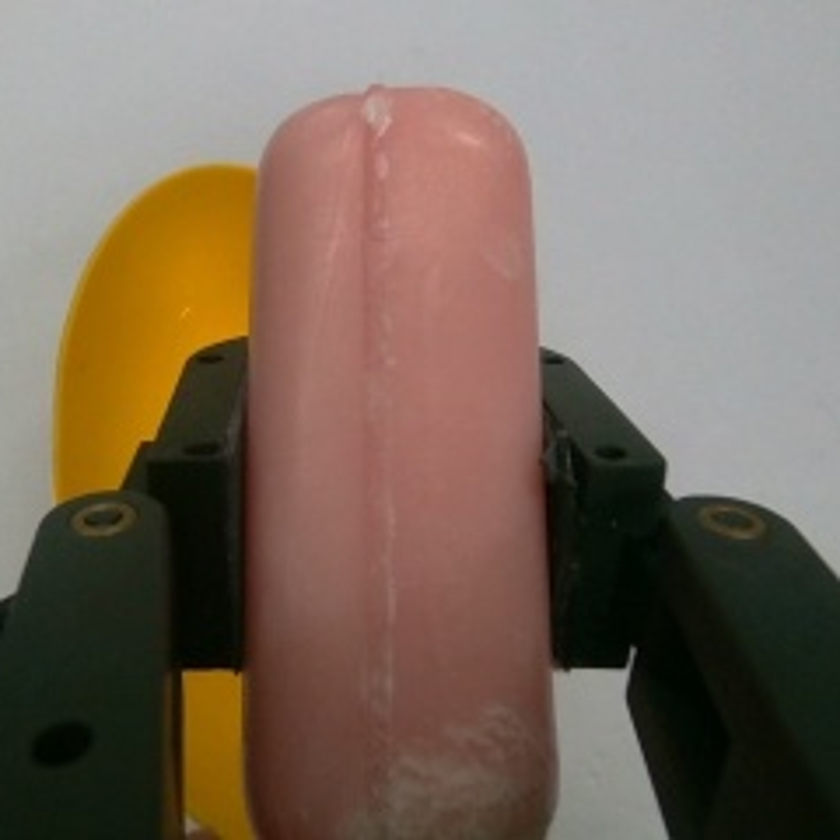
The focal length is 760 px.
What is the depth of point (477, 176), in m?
0.087
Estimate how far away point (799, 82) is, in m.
0.229
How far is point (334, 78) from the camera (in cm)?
22.7
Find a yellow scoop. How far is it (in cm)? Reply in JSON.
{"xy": [162, 285], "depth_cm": 15.9}
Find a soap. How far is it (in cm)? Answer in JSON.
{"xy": [400, 743], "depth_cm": 7.5}
